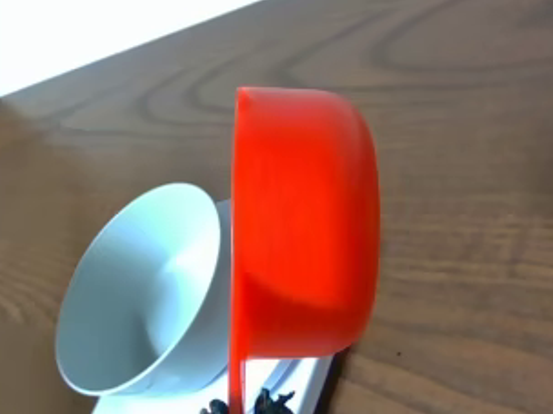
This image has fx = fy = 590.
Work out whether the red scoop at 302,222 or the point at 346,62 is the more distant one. The more distant is the point at 346,62.
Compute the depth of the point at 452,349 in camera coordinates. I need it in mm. Estimated at 267 mm.
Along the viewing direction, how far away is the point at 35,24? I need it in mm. About 744 mm.
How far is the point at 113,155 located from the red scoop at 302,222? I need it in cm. Best guess: 52.2 cm.
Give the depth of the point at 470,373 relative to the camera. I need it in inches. 10.1 in or so.
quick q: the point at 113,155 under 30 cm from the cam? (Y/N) N
